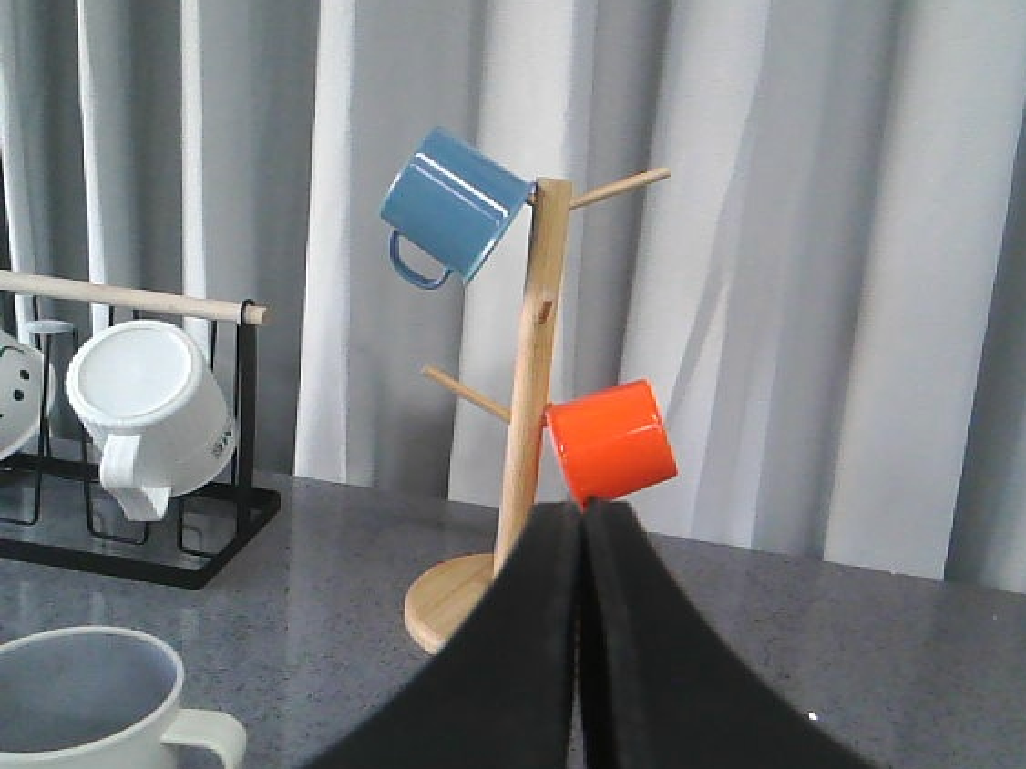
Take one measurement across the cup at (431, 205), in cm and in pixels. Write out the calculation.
Real size ≈ 6.7 cm
Edge pixels: (394, 178), (492, 248)
Size in pixels = sqrt((492 - 394)^2 + (248 - 178)^2) = 120 px
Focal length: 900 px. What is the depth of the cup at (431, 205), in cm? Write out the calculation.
Distance = focal length * real size / size in pixels = 900 * 6.7 / 120 = 50.2 cm
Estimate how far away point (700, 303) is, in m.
0.681
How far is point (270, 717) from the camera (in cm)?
48.3
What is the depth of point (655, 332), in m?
0.704
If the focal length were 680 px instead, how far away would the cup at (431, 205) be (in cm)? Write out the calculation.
Distance = focal length * real size / size in pixels = 680 * 6.7 / 120 = 38.0 cm
